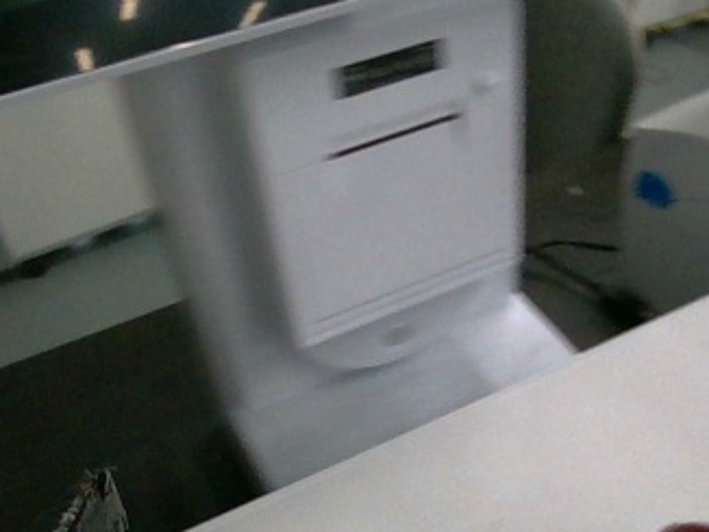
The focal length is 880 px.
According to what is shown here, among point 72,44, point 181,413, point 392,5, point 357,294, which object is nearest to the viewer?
point 72,44

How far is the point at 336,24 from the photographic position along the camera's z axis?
35.3cm

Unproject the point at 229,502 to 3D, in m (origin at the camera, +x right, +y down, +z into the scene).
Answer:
(-0.070, 0.134, 0.493)

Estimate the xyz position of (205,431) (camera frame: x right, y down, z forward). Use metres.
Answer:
(-0.091, 0.101, 0.537)

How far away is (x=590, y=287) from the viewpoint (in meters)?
0.609

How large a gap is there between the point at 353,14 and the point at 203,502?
0.288 metres

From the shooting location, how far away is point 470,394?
1.557 feet

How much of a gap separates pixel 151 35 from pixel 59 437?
339 mm

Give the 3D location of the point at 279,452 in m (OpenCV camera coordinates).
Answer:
(-0.038, 0.097, 0.452)

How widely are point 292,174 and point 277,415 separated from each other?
155 millimetres

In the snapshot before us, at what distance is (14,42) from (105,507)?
0.207 m

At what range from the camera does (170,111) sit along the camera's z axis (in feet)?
1.257

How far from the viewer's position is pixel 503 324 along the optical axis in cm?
51.7

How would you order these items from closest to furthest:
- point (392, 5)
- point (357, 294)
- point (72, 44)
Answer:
1. point (72, 44)
2. point (392, 5)
3. point (357, 294)

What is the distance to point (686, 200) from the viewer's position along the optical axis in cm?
50.9

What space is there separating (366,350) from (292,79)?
0.557 feet

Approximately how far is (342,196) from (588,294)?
0.275m

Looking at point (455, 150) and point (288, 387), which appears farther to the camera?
point (288, 387)

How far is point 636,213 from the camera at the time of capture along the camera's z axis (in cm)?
54.8

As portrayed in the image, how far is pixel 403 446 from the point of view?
1.366ft

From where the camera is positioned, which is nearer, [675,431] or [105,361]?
[675,431]

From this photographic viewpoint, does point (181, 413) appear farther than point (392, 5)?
Yes

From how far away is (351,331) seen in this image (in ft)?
1.506
